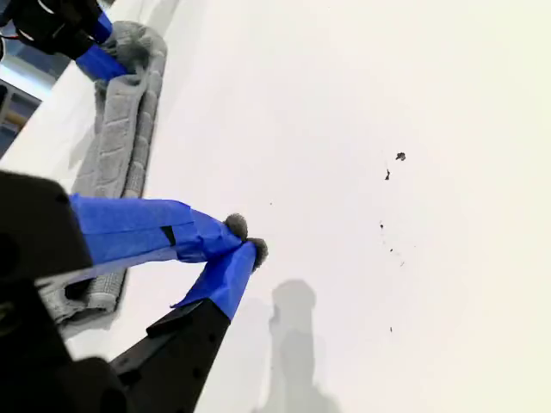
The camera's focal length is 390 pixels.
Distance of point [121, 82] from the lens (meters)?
0.345 meters

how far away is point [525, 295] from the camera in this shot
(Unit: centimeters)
10.7 centimeters

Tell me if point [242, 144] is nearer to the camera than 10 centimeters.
No

